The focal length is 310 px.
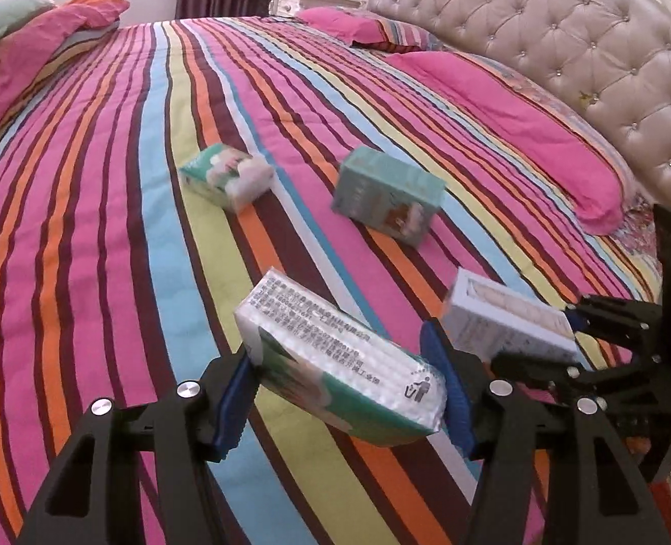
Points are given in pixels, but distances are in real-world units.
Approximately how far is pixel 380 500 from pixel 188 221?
233 mm

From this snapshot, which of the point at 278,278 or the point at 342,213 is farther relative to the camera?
the point at 342,213

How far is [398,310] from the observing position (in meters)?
0.22

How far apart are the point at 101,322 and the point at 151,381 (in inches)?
2.19

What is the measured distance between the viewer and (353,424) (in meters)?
0.10

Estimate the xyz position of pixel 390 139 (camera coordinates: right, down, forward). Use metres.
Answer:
(0.072, -0.177, 0.385)

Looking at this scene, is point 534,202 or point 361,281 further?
point 534,202

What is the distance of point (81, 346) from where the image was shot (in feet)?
0.48

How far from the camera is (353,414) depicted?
3.57 inches

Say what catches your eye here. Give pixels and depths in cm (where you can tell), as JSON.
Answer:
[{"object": "tufted headboard", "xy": [574, 25]}, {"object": "teal box", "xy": [388, 196], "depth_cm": 23.4}, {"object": "striped bed", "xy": [115, 208], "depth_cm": 21.4}]

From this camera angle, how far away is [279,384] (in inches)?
3.95

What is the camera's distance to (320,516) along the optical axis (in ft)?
0.41

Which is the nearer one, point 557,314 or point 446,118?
point 557,314

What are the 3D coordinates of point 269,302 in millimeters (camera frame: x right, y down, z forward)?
(-20, 9, 91)

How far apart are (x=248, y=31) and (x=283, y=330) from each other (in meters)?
1.03

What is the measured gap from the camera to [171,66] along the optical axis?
43.1cm

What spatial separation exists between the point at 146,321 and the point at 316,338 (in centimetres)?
14.1

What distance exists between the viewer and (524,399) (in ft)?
0.22
